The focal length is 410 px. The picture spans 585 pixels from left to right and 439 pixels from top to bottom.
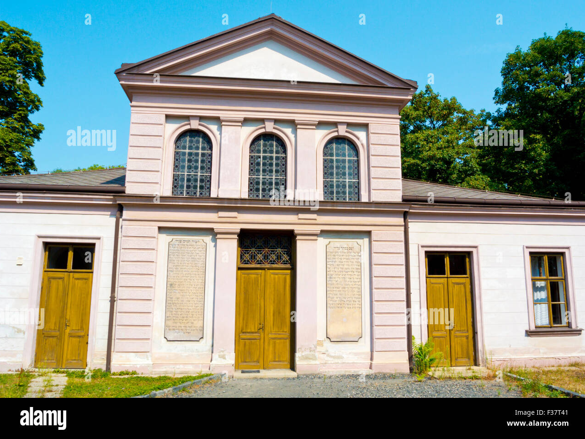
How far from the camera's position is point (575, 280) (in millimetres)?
11168

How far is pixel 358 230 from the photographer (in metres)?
10.3

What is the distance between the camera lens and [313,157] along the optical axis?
1049 cm

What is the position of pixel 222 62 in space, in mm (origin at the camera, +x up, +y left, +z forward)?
(4092, 1821, 10610)

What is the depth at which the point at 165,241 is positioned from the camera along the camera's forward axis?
32.4 ft

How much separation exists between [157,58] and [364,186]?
6158 millimetres

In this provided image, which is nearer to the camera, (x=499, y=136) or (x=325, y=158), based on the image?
(x=325, y=158)

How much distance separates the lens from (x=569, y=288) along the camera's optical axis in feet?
36.3

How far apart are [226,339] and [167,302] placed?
5.41ft

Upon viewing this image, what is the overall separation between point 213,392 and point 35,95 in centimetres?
2036

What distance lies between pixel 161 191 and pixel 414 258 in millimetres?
6666

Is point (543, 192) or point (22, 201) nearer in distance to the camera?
point (22, 201)

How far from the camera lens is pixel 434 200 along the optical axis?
10764 mm

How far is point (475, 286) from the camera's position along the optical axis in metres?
10.6

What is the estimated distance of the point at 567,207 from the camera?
37.4ft

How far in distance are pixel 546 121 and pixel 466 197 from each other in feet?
46.9

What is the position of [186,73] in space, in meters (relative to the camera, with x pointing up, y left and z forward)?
(3.75, 2.73, 10.43)

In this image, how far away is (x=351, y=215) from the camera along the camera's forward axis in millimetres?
10267

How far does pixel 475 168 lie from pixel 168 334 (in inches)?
738

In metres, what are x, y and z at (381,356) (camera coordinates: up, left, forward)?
(-3.31, -2.16, 9.80)
